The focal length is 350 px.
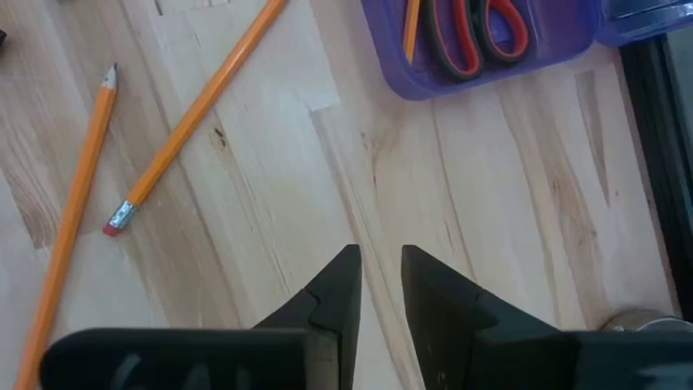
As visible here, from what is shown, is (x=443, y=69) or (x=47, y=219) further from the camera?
(x=443, y=69)

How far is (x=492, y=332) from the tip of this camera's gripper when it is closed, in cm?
5.3

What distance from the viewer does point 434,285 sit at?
7.7cm

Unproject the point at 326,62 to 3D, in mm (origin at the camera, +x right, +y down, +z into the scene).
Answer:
(-13, -81, 210)

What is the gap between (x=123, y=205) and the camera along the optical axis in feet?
0.585

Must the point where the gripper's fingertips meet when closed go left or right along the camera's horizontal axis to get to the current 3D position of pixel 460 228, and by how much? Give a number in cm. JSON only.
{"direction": "right", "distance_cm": 6.4}

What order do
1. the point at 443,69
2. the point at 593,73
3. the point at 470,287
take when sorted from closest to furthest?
the point at 470,287
the point at 443,69
the point at 593,73

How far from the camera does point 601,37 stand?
0.766ft

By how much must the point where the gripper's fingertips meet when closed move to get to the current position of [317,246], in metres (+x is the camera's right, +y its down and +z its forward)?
(-0.029, 0.010, 0.100)

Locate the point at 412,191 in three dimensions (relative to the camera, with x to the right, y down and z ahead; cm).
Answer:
(4.0, -0.4, 22.5)

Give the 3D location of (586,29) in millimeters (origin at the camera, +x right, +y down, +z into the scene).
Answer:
(147, -104, 216)

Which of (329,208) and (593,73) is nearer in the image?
(329,208)

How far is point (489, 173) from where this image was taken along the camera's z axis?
0.239 metres

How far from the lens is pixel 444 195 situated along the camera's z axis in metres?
0.230

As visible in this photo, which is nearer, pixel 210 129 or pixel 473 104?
pixel 210 129

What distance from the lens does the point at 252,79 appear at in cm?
19.9

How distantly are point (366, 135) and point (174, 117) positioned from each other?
0.108 metres

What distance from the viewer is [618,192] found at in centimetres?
26.8

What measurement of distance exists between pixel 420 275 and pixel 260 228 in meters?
0.134

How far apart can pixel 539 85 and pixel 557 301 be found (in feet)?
0.513

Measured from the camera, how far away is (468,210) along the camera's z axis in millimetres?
235

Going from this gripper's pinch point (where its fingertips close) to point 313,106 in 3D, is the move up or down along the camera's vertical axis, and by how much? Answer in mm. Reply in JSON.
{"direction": "up", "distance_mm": 72}

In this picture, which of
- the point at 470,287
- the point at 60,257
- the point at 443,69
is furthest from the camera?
the point at 443,69

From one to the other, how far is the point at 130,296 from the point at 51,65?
0.122 metres

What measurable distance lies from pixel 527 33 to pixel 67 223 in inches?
11.62

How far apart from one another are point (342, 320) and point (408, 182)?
0.169m

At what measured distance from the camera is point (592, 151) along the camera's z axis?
0.262 meters
